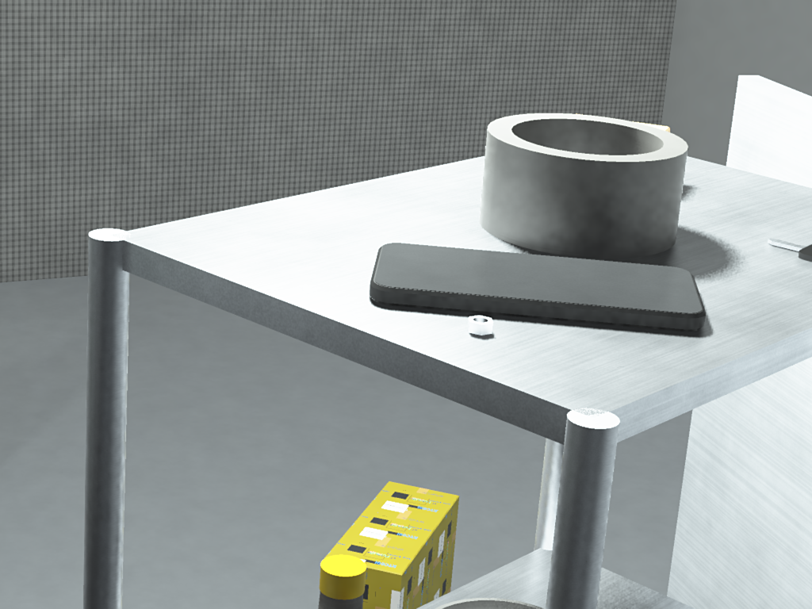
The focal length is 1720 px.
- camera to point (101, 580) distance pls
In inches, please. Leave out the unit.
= 33.4
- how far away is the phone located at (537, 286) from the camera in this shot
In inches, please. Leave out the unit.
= 29.4
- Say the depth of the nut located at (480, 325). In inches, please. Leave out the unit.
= 27.8
